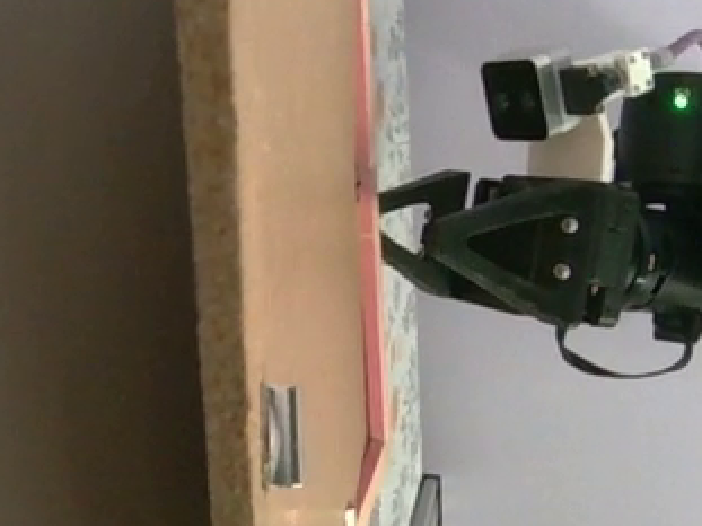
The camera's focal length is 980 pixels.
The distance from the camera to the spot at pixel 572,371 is 0.80 m.
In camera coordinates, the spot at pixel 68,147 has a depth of 0.20 m.
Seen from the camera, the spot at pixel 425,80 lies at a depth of 0.74 m.
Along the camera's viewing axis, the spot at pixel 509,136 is 0.51 m out.
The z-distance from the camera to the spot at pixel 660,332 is 0.54 m.
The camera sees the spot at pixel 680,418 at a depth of 0.80 m.
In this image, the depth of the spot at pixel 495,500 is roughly 0.85 m.
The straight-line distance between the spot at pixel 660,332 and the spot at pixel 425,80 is 0.28 m.
